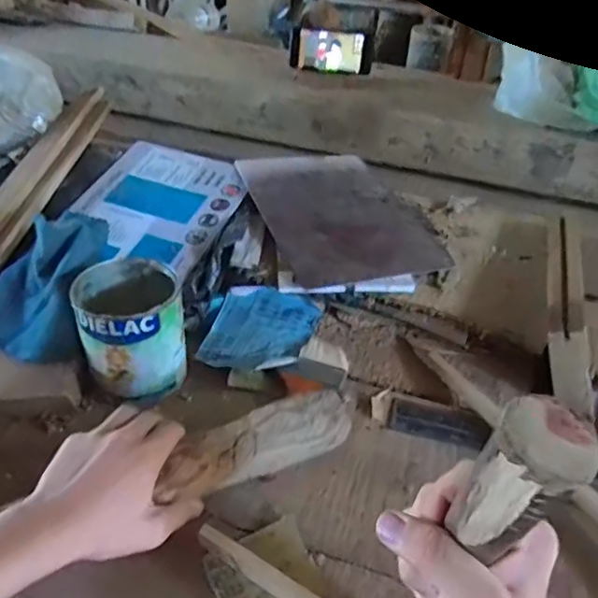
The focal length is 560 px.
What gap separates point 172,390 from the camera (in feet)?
1.888

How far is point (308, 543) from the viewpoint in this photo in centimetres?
44.6

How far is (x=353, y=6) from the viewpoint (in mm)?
2469

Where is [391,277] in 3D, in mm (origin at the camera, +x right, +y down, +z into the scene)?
(109, -26, 656)

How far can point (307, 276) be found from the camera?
0.641m

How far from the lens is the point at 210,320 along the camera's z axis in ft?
2.162

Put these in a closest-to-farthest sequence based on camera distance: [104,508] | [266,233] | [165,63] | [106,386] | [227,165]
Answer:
[104,508]
[106,386]
[266,233]
[227,165]
[165,63]

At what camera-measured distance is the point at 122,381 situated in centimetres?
53.8

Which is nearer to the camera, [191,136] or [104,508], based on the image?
[104,508]

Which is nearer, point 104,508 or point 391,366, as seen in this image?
point 104,508

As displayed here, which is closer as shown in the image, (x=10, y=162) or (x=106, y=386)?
(x=106, y=386)

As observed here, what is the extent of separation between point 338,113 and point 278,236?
0.473m

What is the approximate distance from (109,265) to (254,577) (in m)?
0.322

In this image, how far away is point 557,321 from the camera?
1.874ft

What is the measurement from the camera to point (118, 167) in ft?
2.648

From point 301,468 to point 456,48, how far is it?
213.5 centimetres

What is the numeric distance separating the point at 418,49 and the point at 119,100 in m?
0.727

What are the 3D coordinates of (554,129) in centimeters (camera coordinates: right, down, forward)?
(42.5, -28.2, 93.3)

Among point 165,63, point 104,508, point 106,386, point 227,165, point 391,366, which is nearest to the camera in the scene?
point 104,508

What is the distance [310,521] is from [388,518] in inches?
8.18

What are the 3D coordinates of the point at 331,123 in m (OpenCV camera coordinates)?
(0.062, -0.336, 1.077)

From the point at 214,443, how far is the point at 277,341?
188mm

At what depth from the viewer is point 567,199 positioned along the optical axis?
99.2 centimetres
